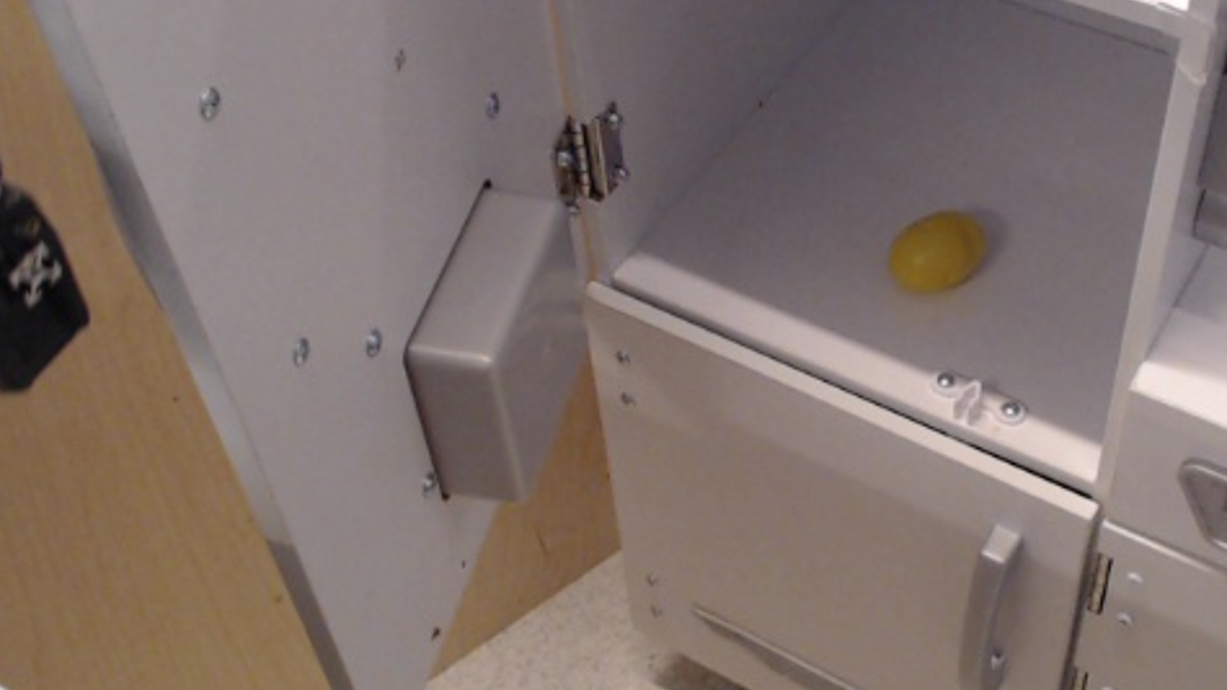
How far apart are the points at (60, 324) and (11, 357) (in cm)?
2.0
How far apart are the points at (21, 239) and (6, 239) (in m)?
0.006
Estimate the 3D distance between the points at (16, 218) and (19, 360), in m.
0.043
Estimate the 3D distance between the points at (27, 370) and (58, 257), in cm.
3.4
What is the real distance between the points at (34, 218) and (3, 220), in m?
0.008
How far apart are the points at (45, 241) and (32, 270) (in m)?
0.013
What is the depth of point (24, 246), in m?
0.339
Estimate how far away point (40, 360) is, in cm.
37.4
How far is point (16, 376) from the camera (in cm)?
36.2
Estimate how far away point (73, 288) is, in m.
0.367
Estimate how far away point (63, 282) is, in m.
0.363
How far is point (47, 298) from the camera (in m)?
0.370
